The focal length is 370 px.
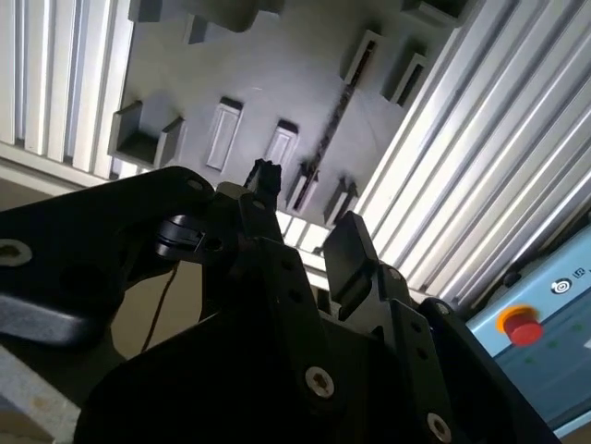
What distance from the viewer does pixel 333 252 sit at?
0.483 feet

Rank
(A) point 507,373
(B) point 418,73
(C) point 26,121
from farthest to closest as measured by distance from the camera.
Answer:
(A) point 507,373, (C) point 26,121, (B) point 418,73

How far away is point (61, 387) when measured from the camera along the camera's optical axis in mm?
56

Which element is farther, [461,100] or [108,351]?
[461,100]

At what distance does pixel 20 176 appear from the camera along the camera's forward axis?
323 mm

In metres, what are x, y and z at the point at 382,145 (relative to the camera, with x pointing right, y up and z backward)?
(0.071, 0.061, -0.295)

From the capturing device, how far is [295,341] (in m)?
0.068

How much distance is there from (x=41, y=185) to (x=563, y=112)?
44.7 centimetres

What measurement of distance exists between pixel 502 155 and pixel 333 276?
24.2 cm

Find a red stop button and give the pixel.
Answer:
(522,326)

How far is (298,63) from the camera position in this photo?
265 millimetres

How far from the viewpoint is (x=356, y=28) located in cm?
25.3

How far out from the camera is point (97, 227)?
7.5 centimetres

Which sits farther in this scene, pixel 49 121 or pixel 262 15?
pixel 49 121

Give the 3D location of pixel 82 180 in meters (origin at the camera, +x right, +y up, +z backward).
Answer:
(-0.191, 0.036, -0.326)

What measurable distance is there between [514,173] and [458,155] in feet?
0.176

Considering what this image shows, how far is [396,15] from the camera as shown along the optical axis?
24.9 cm

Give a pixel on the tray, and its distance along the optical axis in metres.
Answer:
(278, 75), 0.269 metres

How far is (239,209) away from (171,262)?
2.4 cm
